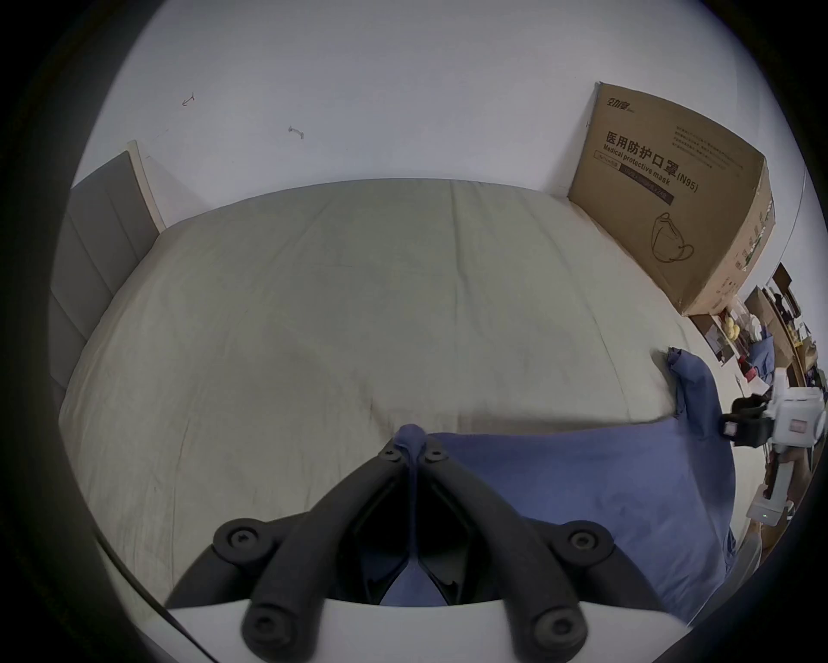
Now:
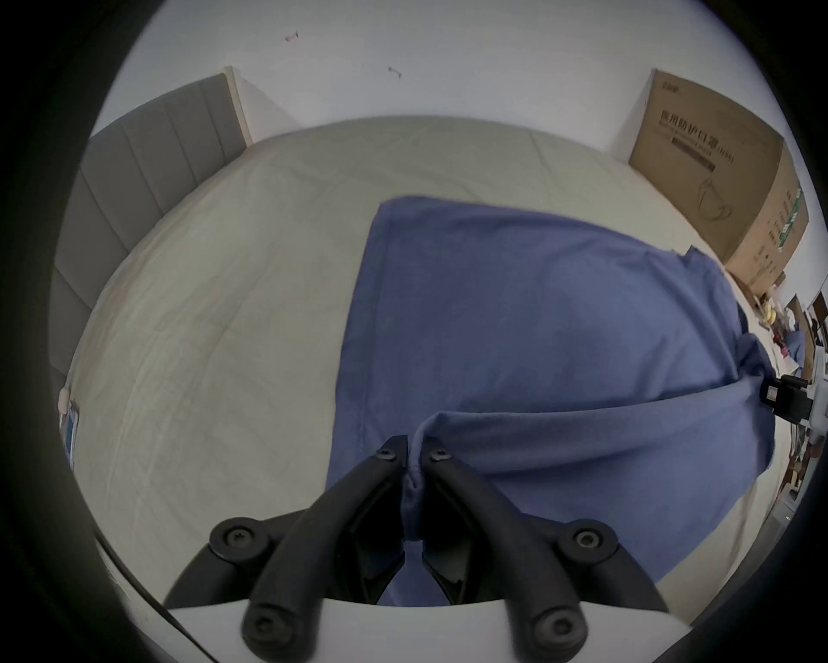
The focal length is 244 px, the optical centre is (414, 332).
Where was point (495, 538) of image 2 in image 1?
on the gripper
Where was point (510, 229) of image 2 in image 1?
hidden
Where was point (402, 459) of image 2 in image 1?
on the gripper
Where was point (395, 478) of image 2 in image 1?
on the gripper
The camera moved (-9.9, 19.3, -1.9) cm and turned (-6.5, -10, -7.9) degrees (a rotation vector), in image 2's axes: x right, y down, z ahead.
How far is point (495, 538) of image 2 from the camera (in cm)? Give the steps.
Same point in image 1: it moves with the camera, so can't triangulate
Depth by eye ≈ 4.4 cm
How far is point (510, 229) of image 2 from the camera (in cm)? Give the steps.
Same point in image 1: hidden, so can't triangulate
Depth by eye ≈ 21.2 cm
